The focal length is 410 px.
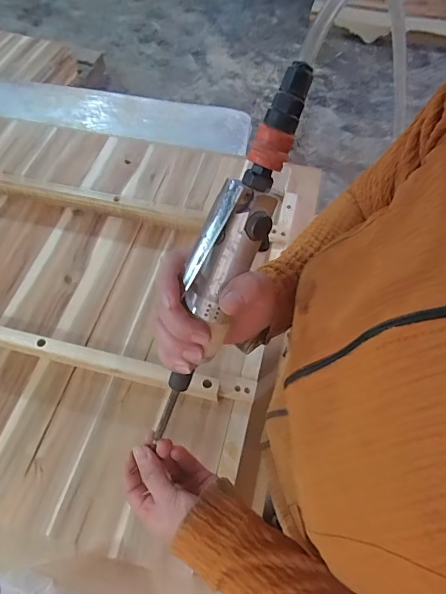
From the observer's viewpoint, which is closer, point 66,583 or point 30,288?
point 66,583

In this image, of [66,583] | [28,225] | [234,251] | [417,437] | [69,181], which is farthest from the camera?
[69,181]

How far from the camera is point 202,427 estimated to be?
22.13 inches

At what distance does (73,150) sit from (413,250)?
2.647ft

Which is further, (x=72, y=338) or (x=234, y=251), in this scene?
(x=72, y=338)

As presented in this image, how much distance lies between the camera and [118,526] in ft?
1.66

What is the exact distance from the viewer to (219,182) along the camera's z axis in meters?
0.79

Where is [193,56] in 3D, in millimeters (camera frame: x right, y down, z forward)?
(-175, -1446, 2461)

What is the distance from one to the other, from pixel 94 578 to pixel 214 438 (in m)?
0.21

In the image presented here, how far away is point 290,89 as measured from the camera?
247 millimetres

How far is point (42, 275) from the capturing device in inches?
27.43

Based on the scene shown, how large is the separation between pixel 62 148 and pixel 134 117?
0.24 m

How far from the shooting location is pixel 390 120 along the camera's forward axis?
2070mm

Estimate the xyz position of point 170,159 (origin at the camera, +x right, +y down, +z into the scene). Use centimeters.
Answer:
(-10.8, -28.0, 83.3)

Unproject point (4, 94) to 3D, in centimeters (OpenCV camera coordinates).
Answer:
(-55.3, -51.1, 103.4)

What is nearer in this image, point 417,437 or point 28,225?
point 417,437

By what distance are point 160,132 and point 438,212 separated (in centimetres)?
85.8

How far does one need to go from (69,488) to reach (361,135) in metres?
2.08

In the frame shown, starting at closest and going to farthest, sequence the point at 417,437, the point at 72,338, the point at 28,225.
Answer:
the point at 417,437, the point at 72,338, the point at 28,225

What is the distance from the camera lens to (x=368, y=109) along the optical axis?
7.165 ft

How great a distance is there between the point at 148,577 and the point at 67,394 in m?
0.26

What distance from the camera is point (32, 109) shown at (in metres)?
1.04

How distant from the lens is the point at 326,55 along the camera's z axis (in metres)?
2.38
